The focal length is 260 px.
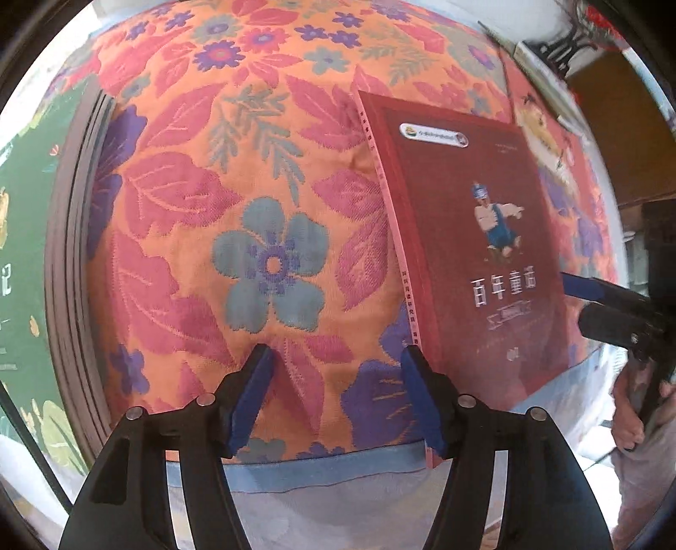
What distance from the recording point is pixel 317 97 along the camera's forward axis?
0.382 feet

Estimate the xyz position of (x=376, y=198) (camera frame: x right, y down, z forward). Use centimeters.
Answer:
(1.9, -4.0, 11.8)

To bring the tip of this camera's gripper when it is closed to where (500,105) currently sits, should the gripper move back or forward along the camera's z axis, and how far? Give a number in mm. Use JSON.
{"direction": "forward", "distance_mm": 23}

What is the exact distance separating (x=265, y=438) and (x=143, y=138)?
6.44 inches

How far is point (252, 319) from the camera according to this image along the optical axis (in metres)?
0.102

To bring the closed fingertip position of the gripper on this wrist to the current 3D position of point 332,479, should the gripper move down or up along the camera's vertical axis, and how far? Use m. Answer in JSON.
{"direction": "down", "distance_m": 0.066}

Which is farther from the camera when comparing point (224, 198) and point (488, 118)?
point (488, 118)

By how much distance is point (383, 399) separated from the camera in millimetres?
112

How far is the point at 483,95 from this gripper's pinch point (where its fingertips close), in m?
0.232

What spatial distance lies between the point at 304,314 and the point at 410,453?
95 mm

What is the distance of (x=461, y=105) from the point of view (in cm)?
14.1

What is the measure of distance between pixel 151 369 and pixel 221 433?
57 mm

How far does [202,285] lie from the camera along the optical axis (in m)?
0.098

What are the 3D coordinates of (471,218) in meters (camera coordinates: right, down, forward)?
(0.069, -0.032, 0.117)

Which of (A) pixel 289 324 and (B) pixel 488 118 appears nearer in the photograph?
(A) pixel 289 324

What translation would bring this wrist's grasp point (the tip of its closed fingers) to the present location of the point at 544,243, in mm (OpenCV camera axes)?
(144, -61, 4)

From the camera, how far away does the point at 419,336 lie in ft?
0.344

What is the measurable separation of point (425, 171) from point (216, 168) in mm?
99

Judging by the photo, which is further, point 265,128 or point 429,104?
point 429,104

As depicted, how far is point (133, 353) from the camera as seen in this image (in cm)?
8.8

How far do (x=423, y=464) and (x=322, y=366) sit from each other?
0.284ft

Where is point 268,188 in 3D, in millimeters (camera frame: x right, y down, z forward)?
(-30, -42, 108)

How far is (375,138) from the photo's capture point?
0.352ft

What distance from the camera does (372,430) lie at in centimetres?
11.0

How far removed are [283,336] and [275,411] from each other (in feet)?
0.113
